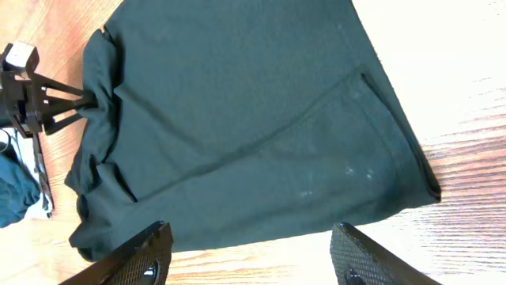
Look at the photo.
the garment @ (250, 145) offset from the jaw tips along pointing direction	18 centimeters
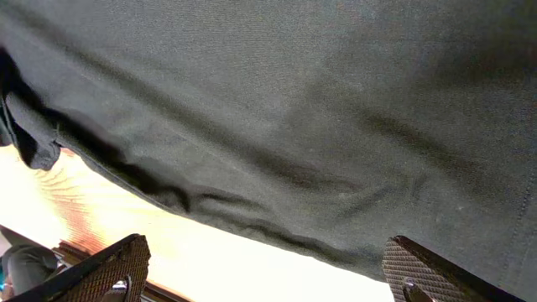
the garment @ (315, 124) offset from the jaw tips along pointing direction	8 centimeters
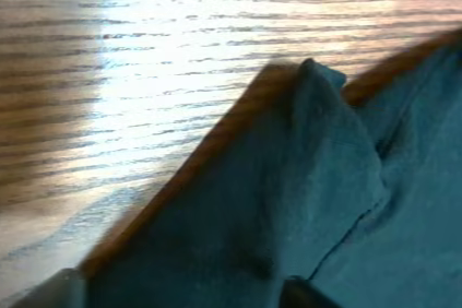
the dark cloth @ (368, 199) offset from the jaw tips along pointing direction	5 centimeters
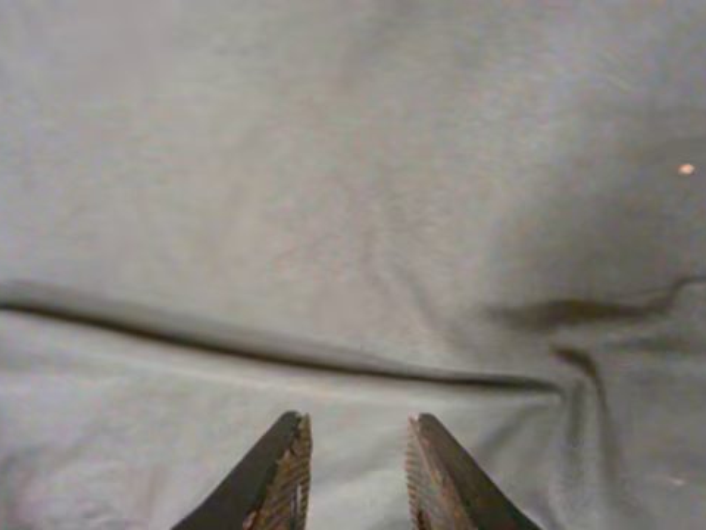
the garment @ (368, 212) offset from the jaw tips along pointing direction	15 centimeters
